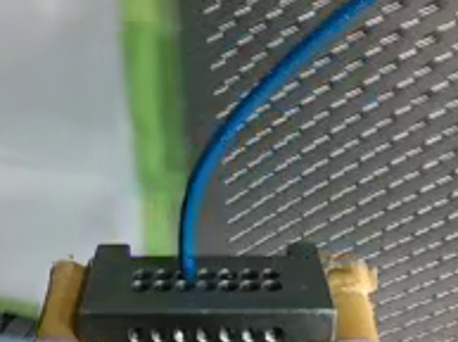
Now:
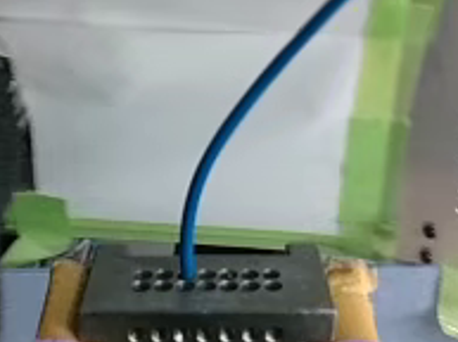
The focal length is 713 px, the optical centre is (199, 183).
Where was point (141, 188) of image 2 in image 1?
[2, 273]
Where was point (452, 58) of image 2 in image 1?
[205, 214]
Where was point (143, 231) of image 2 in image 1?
[10, 307]
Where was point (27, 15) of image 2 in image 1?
out of view
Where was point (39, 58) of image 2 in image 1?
out of view
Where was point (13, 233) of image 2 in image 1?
out of view
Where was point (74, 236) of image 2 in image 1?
out of view
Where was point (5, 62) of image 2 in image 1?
out of view
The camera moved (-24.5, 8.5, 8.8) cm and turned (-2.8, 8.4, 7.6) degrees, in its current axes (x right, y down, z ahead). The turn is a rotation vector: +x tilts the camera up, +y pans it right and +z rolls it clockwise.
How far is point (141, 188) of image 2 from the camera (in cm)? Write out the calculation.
Match in image 1: (2, 273)
Lens distortion: small
With the camera's turn undone = (2, 273) rotated by (2.8, -8.4, -7.6) degrees = (-102, 275)
Disparity in x = -102 − 141 = -243 px
Pixels from centre = -102 − 199 = -301 px
Depth = (focal length × move right − pixels from centre × move ahead) ÷ disparity = (713 × (-24.5) − (-301) × 8.8) ÷ (-243) = (-17468.5 − (-2648.8)) ÷ (-243) = -14819.7 ÷ (-243) = 61.0 cm
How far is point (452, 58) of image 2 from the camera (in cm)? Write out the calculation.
Match in image 1: (205, 214)
Lens distortion: small
With the camera's turn undone = (205, 214) rotated by (2.8, -8.4, -7.6) degrees = (102, 185)
Disparity in x = 102 − 452 = -350 px
Pixels from centre = 102 − 199 = -97 px
Depth = (focal length × move right − pixels from centre × move ahead) ÷ disparity = (713 × (-24.5) − (-97) × 8.8) ÷ (-350) = (-17468.5 − (-853.6)) ÷ (-350) = -16614.9 ÷ (-350) = 47.5 cm
